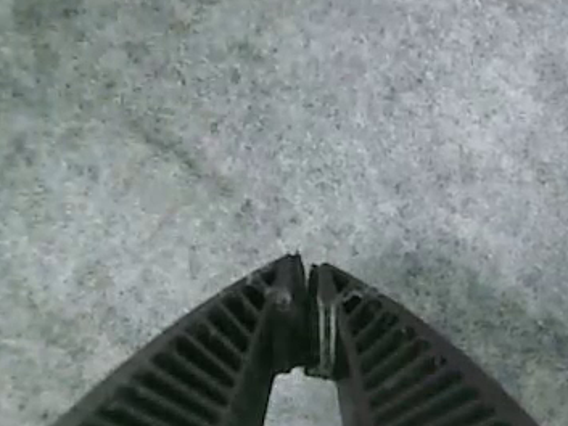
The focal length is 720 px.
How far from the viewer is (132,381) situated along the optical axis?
3.96 inches

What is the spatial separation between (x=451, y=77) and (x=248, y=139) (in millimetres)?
51

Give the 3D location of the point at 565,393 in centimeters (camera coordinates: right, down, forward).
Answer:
(6.0, 3.9, 15.4)

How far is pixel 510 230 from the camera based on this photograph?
16.3 centimetres

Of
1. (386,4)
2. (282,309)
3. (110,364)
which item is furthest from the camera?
(386,4)

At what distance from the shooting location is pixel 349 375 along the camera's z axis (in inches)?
4.08

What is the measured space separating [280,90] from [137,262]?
50 mm

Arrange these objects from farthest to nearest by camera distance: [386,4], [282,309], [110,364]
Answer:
[386,4] → [110,364] → [282,309]

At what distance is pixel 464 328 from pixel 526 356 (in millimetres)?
15

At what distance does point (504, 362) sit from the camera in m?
0.155

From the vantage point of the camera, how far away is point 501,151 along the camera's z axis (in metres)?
0.168

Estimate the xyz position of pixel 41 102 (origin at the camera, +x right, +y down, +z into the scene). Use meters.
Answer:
(-0.053, -0.025, 0.167)

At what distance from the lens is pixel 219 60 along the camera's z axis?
0.171 m

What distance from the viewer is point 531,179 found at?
16.6 cm

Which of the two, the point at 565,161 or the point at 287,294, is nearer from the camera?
the point at 287,294

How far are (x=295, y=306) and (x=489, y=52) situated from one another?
3.54 inches

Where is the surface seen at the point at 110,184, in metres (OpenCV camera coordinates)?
(-0.037, -0.006, 0.163)

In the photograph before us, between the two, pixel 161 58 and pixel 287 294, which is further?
pixel 161 58

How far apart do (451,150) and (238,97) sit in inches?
2.02

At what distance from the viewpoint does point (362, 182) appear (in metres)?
0.165

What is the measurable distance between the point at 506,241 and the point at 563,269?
0.047 ft

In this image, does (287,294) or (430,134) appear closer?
(287,294)

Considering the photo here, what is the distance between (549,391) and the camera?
15.4 cm
